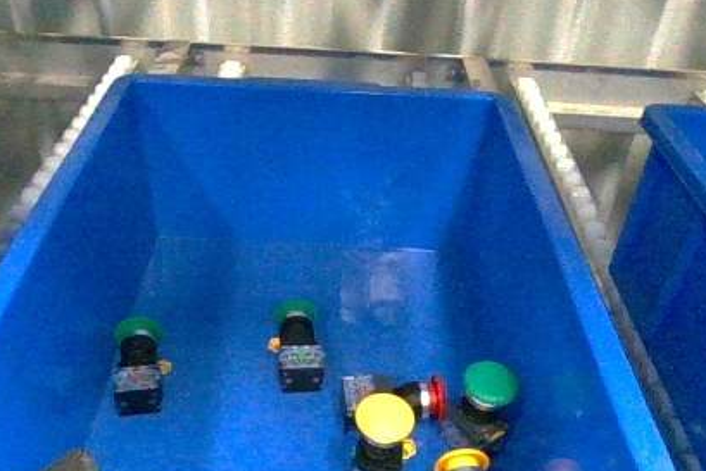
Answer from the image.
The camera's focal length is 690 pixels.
1. How wide does the hand have to open to take the yellow button at pixel (384,420)? No need to be exact.
Approx. 41 mm.
2. Farther one, the red button at pixel (432,399) or the yellow button at pixel (384,420)?
The red button.
